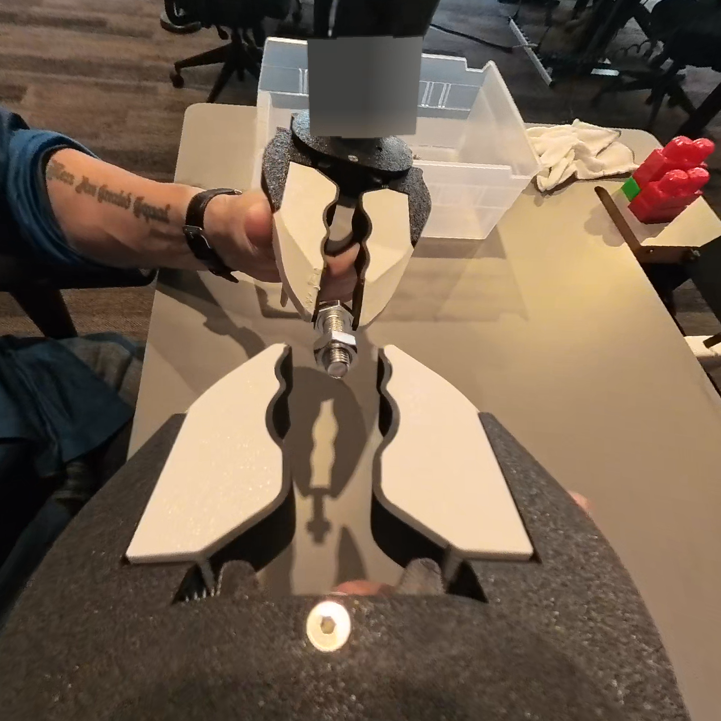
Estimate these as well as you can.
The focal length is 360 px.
**How far does the camera sit from the surface at (608, 99)?**
Around 249.4 centimetres

**How far would I have to move to get from the surface at (676, 623) to the surface at (544, 478) in a straight line?**
Around 34.3 centimetres

**Give me the direct distance from the surface at (493, 427) to the surface at (227, 74).**
Around 236.0 centimetres

**Distance from camera to the surface at (543, 19) minus distance to the surface at (676, 623): what is it?**
Around 270.2 centimetres

**closer one? the surface at (544, 478) / the surface at (227, 74)**
The surface at (544, 478)

**Which sits in front relative to the camera, the surface at (277, 506) or the surface at (493, 427)?**
The surface at (277, 506)

**Between the surface at (277, 506) and the surface at (608, 99), how far is it?**
Around 337.6 centimetres

